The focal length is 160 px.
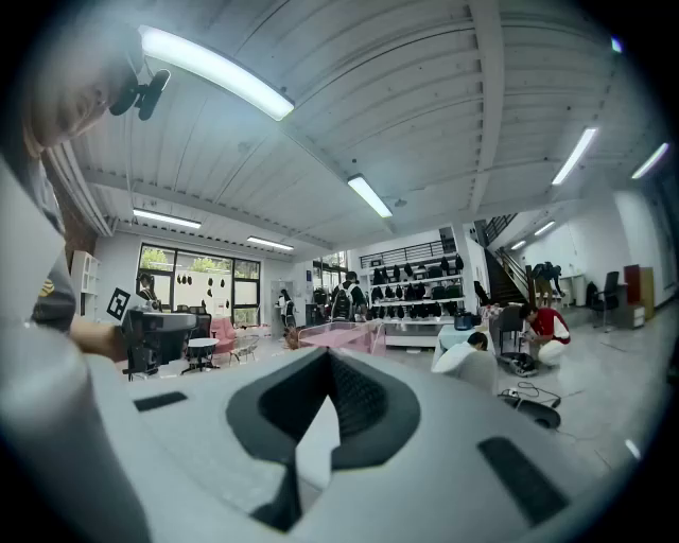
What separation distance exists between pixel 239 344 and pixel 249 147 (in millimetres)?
3863

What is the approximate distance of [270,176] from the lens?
1.957 m

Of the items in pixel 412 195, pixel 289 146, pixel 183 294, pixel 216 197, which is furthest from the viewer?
pixel 183 294

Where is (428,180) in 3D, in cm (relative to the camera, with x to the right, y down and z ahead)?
(152.4, -143.1, 210.4)

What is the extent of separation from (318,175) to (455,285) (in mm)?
3091

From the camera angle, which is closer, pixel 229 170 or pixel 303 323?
pixel 229 170

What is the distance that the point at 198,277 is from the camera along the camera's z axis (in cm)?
366.8

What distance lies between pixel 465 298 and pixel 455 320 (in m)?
1.225

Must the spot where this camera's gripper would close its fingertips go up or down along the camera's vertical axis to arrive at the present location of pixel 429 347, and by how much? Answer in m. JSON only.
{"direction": "down", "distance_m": 1.545}

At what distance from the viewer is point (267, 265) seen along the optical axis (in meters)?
5.072

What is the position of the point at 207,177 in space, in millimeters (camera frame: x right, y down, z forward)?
(-1721, -1316, 1724)

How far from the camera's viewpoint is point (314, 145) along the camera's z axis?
1488 millimetres

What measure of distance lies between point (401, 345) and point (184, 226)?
551.2cm

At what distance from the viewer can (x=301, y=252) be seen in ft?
17.870

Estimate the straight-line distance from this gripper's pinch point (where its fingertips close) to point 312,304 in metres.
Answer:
6.139

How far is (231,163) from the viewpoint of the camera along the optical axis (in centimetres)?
160.9

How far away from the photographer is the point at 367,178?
2.126 meters

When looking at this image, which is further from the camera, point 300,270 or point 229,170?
point 300,270

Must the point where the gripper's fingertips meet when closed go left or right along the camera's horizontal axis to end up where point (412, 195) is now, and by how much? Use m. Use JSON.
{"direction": "right", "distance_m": 1.439}

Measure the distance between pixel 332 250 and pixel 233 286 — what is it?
126.03 inches

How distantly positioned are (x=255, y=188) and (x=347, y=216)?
1.869 m

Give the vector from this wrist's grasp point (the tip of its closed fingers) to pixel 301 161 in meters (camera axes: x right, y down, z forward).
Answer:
(-0.355, -1.426, 1.653)

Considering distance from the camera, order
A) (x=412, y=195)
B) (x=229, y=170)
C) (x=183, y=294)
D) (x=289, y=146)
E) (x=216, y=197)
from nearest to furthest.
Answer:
1. (x=289, y=146)
2. (x=229, y=170)
3. (x=216, y=197)
4. (x=412, y=195)
5. (x=183, y=294)

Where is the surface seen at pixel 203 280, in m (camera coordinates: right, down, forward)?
(-3.511, 0.239, 3.748)

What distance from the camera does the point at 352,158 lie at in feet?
5.742

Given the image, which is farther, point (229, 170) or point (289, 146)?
point (229, 170)

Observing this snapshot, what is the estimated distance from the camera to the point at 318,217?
3267mm
